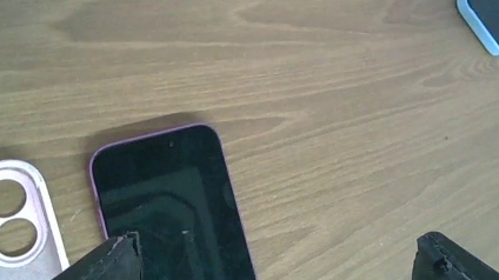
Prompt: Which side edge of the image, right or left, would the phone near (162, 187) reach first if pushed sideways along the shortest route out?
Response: left

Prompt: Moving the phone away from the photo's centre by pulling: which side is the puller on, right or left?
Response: left

